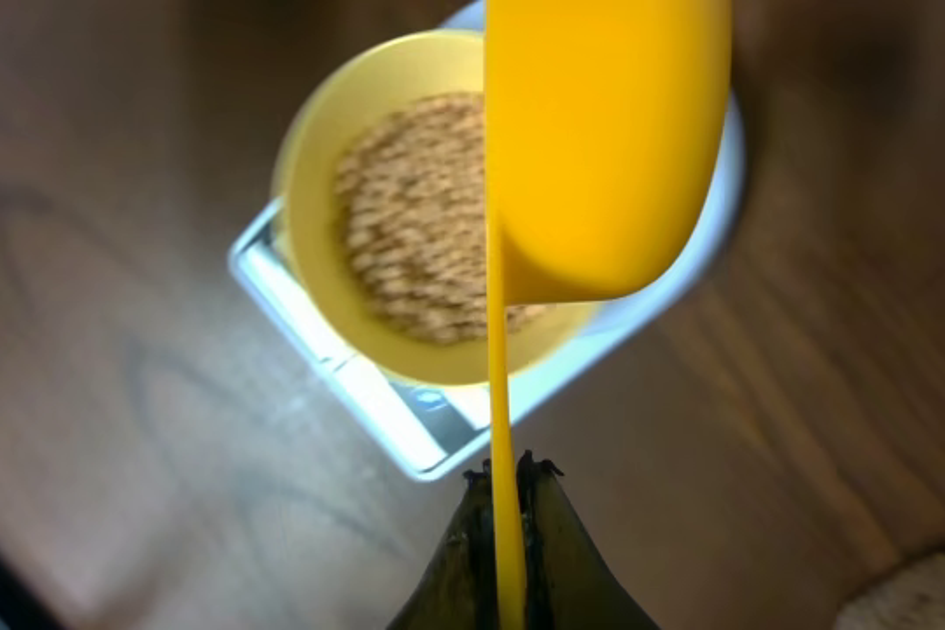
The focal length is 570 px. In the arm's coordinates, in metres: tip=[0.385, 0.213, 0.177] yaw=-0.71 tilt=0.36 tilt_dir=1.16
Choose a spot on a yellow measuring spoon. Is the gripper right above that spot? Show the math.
Yellow measuring spoon: at (606, 142)
Where the gripper would land: (537, 361)
Error right in the picture ≈ 0.018 m
Error up in the picture ≈ 0.063 m
Picture right, in the arm's axes = (cos(yaw), sin(yaw)) = (cos(-0.71), sin(-0.71)) = (0.758, -0.652)
Picture up, in the arm's axes = (-sin(yaw), cos(yaw)) = (0.652, 0.758)
Move = error right · picture right + error up · picture up = 0.018 · (0.758, -0.652) + 0.063 · (0.652, 0.758) = (0.055, 0.036) m
Target = tip + move = (0.385, 0.213) + (0.055, 0.036) = (0.440, 0.249) m
Distance to move = √(0.055² + 0.036²) = 0.066 m
Lined up (within 0.02 m)? 0.066 ≥ 0.02, so no
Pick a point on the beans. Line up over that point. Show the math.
Beans: at (406, 221)
Where the gripper would land: (537, 361)
Error right in the picture ≈ -0.050 m
Error up in the picture ≈ 0.060 m
Picture right, in the arm's axes = (cos(yaw), sin(yaw)) = (cos(-0.71), sin(-0.71)) = (0.758, -0.652)
Picture up, in the arm's axes = (-sin(yaw), cos(yaw)) = (0.652, 0.758)
Move = error right · picture right + error up · picture up = -0.050 · (0.758, -0.652) + 0.060 · (0.652, 0.758) = (0.001, 0.078) m
Target = tip + move = (0.385, 0.213) + (0.001, 0.078) = (0.386, 0.291) m
Distance to move = √(0.001² + 0.078²) = 0.078 m
Already lined up (within 0.02 m)? 0.078 ≥ 0.02, so no
